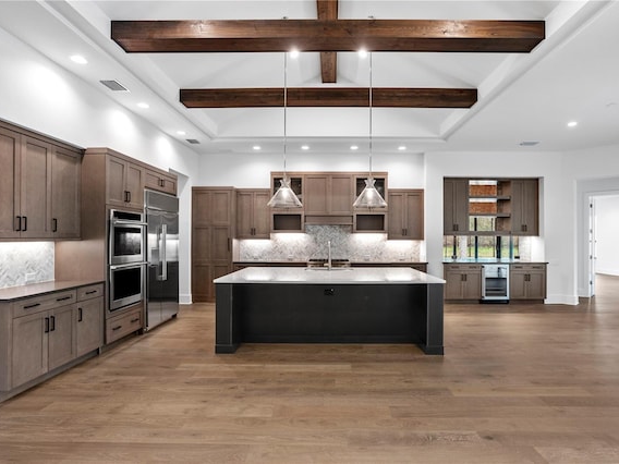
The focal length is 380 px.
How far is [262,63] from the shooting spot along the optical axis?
203 inches

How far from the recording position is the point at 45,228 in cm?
380

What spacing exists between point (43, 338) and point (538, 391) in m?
4.31

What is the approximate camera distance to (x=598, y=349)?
169 inches

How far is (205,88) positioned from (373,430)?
491cm

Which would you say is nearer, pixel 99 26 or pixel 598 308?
pixel 99 26

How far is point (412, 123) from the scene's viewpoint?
256 inches

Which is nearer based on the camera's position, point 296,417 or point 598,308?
point 296,417

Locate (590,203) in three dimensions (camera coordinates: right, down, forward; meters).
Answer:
(6.08, -0.63, 7.95)

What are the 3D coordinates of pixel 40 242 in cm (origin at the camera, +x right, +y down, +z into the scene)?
(-283, 11, 410)

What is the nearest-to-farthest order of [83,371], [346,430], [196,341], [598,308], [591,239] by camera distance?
[346,430] → [83,371] → [196,341] → [598,308] → [591,239]

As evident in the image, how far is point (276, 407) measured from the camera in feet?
9.57

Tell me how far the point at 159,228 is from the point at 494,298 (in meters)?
6.18

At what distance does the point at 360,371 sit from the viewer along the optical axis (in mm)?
3642

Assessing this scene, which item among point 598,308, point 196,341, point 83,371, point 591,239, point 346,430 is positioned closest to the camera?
point 346,430

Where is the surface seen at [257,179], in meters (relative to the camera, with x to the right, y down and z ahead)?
(-1.05, -1.09, 7.82)

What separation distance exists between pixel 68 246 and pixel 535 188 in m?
8.13

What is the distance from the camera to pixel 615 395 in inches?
120

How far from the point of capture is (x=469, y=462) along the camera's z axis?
2192 millimetres

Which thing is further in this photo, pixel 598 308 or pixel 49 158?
pixel 598 308

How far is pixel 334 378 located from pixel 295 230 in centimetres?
435

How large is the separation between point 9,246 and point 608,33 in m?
5.66

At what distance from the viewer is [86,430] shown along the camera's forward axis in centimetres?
263
